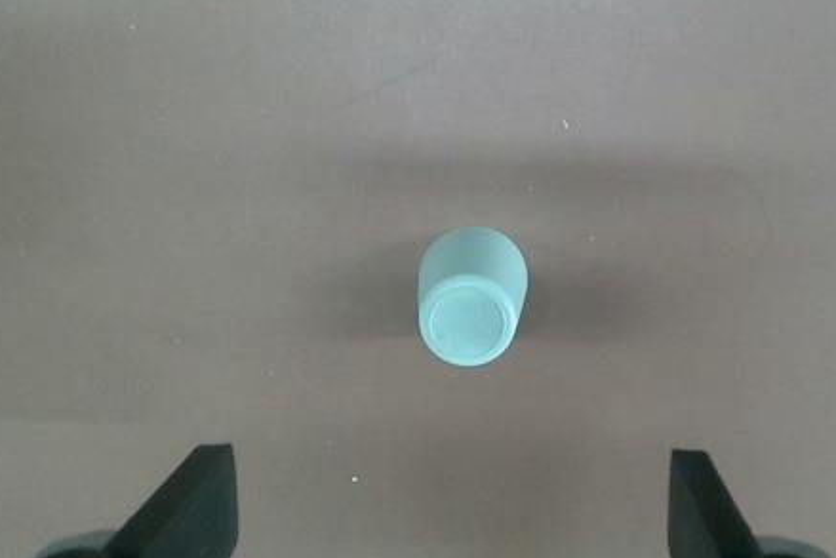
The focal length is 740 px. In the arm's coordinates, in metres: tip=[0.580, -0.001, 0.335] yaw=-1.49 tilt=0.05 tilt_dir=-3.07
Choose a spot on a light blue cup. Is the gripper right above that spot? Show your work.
Light blue cup: pixel (473, 271)
Spot straight below the gripper: (488, 206)
Error right in the picture ≈ -0.008 m
Error up in the picture ≈ -0.025 m
Picture right, in the arm's axes = (cos(yaw), sin(yaw)) = (cos(-1.49), sin(-1.49)) = (0.081, -0.997)
Picture up, in the arm's axes = (-sin(yaw), cos(yaw)) = (0.997, 0.081)
Move = error right × picture right + error up × picture up = -0.008 × (0.081, -0.997) + (-0.025) × (0.997, 0.081) = (-0.026, 0.006) m
Target = tip + move = (0.580, -0.001) + (-0.026, 0.006) = (0.554, 0.005) m
Distance to move = √((-0.026)² + 0.006²) = 0.027 m
Lined up (within 0.02 m)? 0.027 ≥ 0.02, so no
